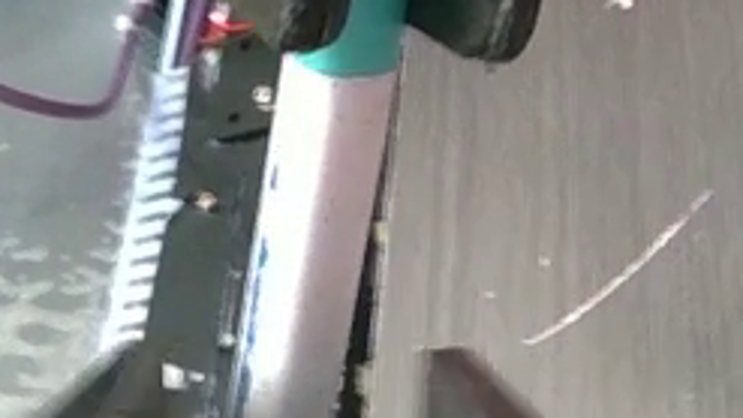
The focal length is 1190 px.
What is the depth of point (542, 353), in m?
0.404
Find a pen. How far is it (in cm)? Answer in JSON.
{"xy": [338, 91], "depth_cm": 12.5}
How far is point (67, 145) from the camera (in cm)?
60.5
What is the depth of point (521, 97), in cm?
45.9
